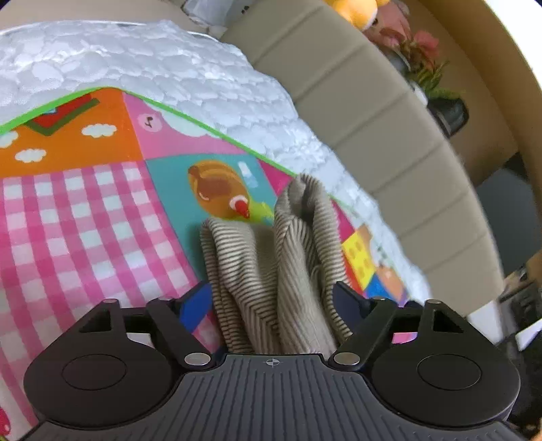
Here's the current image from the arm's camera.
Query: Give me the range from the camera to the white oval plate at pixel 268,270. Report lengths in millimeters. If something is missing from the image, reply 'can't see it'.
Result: can't see it
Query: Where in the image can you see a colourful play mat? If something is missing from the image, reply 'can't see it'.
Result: 84,217
